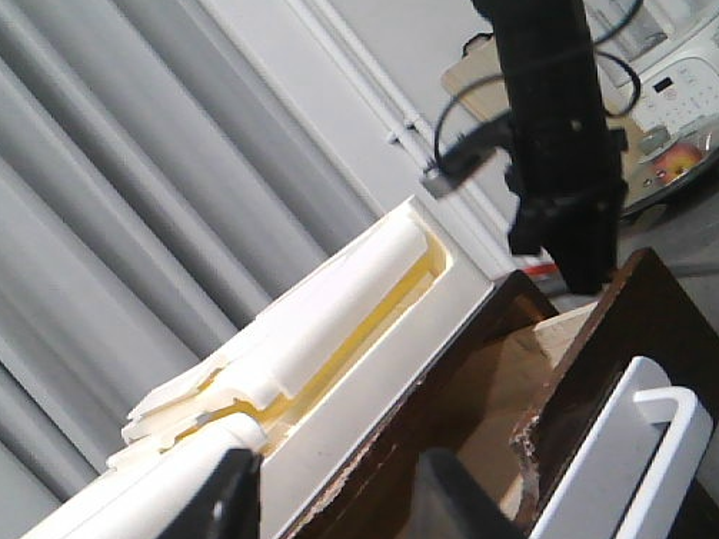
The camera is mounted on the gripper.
fingers to the dark-brown drawer near (655,319) how far

0.259 meters.

